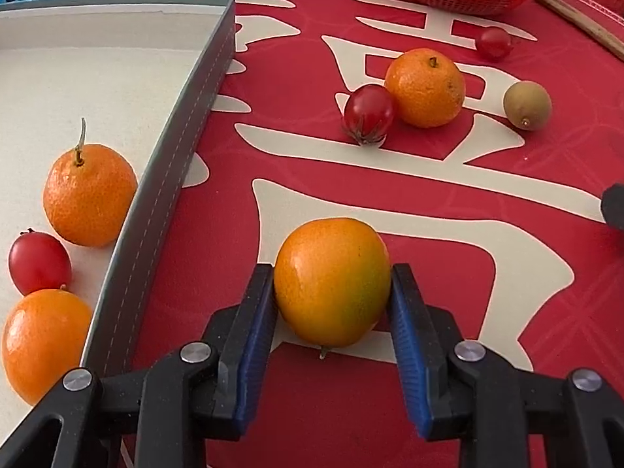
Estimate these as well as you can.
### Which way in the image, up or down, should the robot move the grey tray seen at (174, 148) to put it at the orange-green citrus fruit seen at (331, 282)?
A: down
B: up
A

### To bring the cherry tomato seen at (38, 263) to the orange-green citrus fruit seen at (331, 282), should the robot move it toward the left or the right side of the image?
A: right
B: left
A

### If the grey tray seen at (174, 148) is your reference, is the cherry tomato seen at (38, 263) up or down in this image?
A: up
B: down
B

